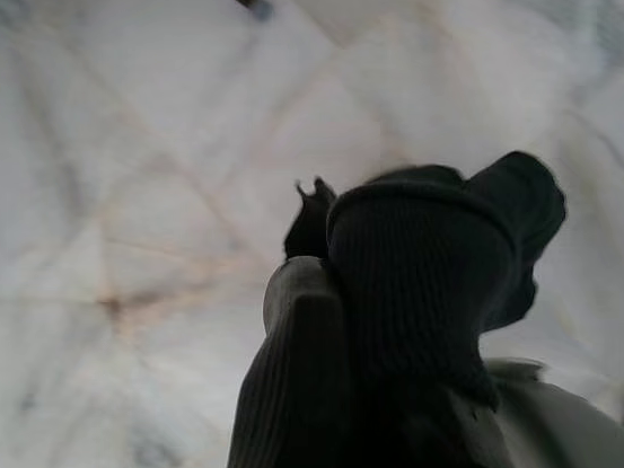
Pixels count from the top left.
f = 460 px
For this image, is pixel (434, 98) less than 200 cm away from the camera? Yes.
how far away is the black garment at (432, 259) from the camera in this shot 8.3 cm.
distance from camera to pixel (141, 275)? 71.2 cm.
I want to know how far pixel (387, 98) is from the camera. 63.3 cm.
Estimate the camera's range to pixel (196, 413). 68.8 cm.
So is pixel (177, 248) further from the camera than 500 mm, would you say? Yes.
